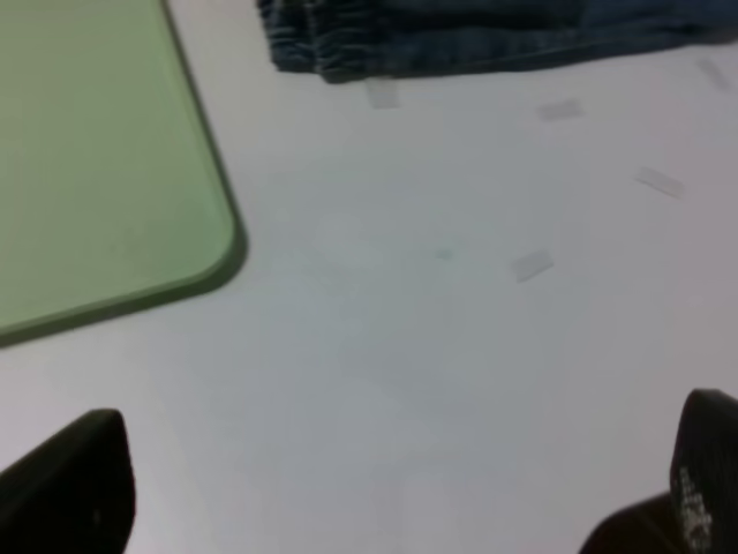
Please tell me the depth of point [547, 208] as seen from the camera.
434 millimeters.

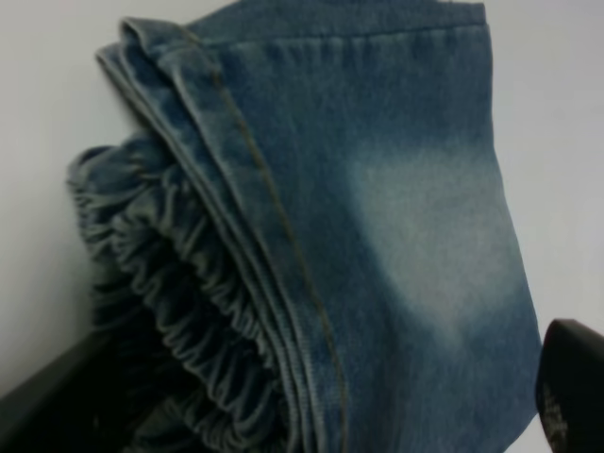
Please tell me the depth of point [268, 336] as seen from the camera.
152 millimeters.

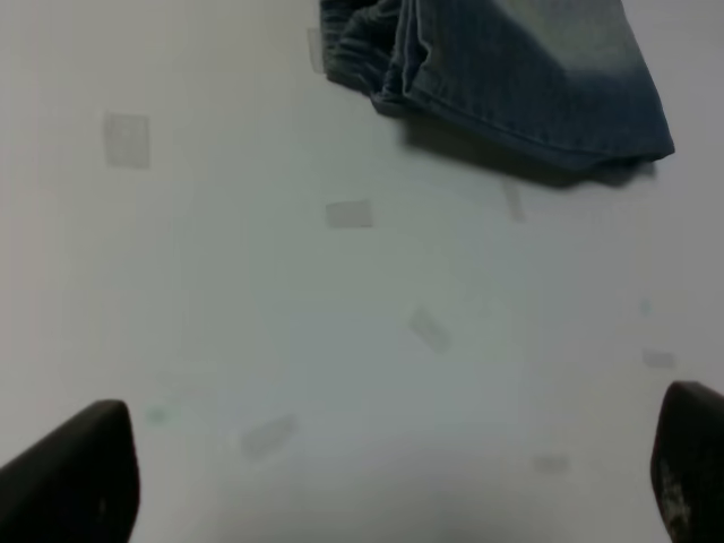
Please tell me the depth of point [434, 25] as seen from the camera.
363 millimeters.

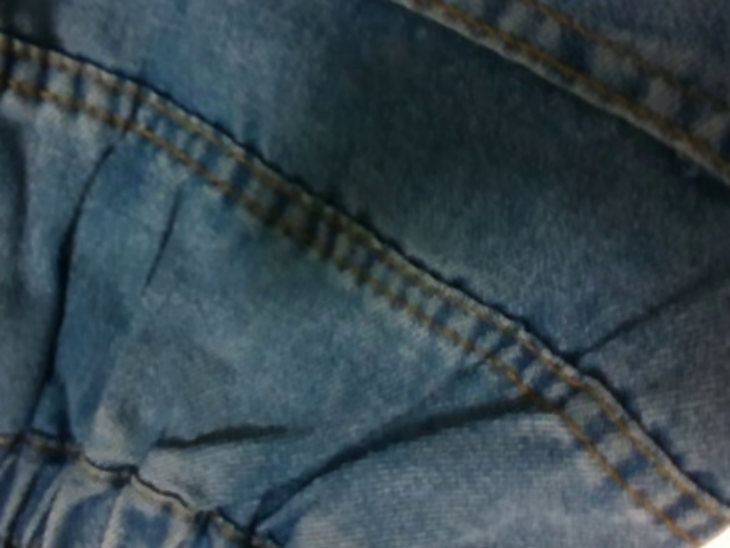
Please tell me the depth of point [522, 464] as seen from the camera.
152 millimeters.

